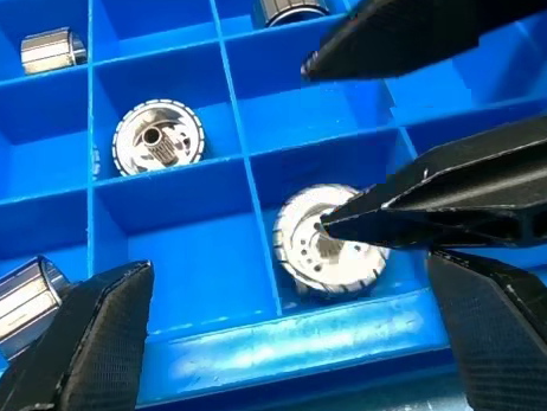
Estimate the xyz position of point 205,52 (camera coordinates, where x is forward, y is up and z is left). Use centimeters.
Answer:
(18.5, 6.1, 2.7)

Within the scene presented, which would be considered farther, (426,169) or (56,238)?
(56,238)

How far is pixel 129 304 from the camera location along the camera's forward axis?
0.284ft

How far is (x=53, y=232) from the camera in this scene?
166 millimetres

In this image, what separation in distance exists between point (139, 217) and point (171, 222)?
0.044 ft

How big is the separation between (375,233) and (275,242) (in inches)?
2.19

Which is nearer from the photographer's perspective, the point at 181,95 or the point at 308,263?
the point at 308,263

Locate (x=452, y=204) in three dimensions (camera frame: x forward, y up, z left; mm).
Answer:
(94, 0, -35)

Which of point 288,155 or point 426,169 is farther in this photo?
point 288,155

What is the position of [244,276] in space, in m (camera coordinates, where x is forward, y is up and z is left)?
(0.173, -0.027, 0.011)

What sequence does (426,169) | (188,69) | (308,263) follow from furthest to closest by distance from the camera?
(188,69), (308,263), (426,169)

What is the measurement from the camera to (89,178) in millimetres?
153

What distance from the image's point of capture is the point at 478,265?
0.087 meters

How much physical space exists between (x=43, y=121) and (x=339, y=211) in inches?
5.81

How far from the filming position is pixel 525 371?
7.0 cm

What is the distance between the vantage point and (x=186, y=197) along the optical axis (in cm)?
16.8

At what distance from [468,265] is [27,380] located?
0.076m

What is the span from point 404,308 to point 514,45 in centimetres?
11.5

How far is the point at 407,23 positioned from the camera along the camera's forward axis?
0.440 ft

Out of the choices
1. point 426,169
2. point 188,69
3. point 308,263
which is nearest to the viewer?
point 426,169

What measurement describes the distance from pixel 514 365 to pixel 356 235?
43mm

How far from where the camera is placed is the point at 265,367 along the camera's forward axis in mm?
103

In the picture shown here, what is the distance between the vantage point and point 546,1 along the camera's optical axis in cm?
13.1
